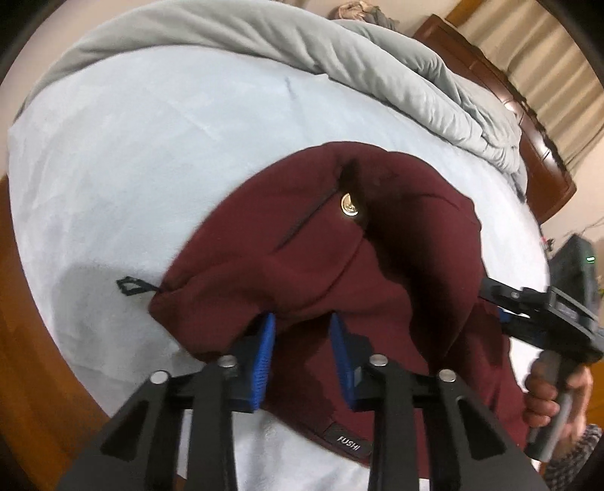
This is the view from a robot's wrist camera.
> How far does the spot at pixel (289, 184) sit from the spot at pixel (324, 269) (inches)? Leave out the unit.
2.4
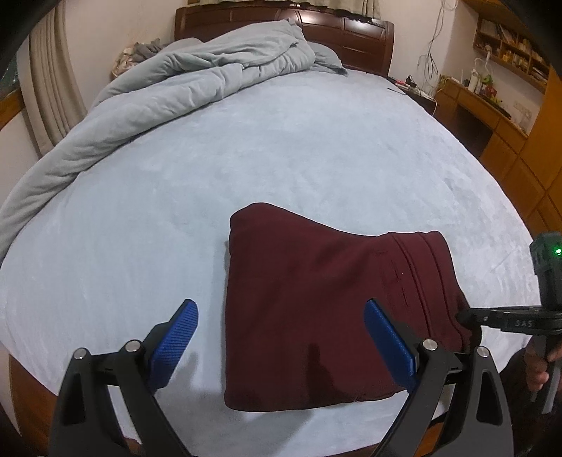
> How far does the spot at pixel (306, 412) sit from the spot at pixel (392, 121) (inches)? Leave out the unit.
36.3
